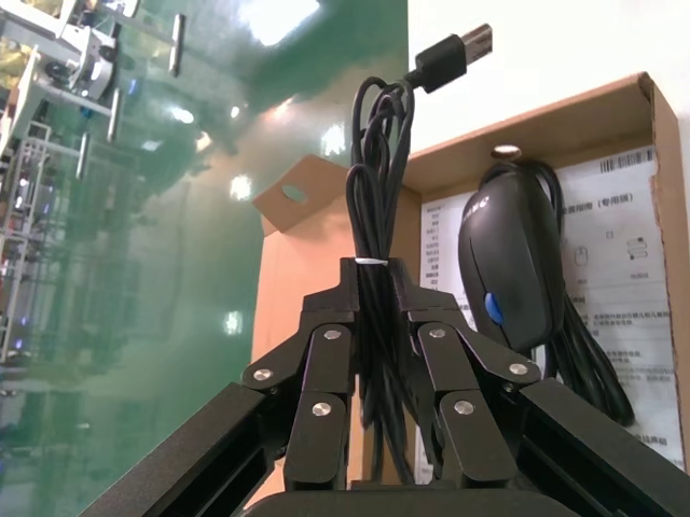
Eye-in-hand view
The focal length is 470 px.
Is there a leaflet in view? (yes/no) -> yes
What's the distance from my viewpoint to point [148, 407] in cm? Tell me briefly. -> Around 218 cm.
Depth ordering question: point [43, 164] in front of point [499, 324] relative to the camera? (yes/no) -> no
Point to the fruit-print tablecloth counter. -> I don't see the fruit-print tablecloth counter anywhere in the frame.
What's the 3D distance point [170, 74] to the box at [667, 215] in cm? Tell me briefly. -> That's roughly 324 cm.
